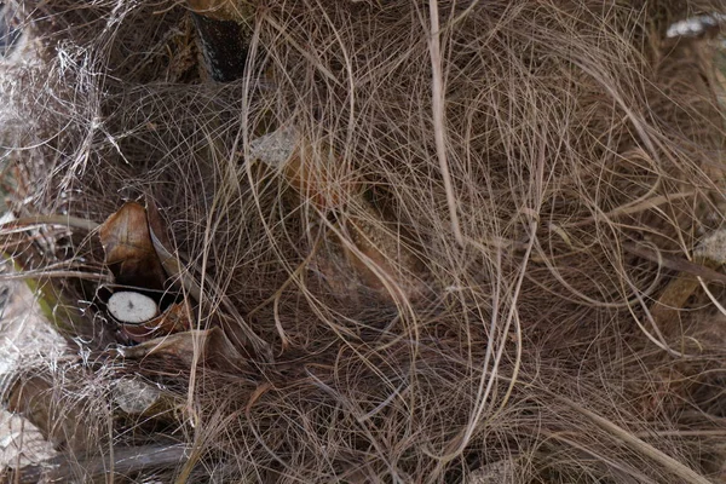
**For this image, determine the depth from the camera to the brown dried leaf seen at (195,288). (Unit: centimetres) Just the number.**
86.0

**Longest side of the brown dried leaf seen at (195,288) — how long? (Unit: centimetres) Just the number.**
14.5

